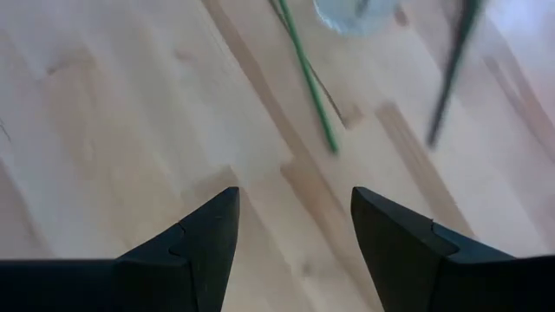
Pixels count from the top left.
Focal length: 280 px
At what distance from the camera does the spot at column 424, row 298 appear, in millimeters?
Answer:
Depth: 66 millimeters.
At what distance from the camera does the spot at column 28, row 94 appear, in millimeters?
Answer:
Depth: 198 millimeters.
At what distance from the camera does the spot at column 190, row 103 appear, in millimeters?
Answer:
Depth: 204 millimeters.
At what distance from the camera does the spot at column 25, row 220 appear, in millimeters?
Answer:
Depth: 193 millimeters.
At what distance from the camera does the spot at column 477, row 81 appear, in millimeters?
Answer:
Depth: 217 millimeters.
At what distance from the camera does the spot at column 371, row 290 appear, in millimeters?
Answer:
Depth: 204 millimeters.
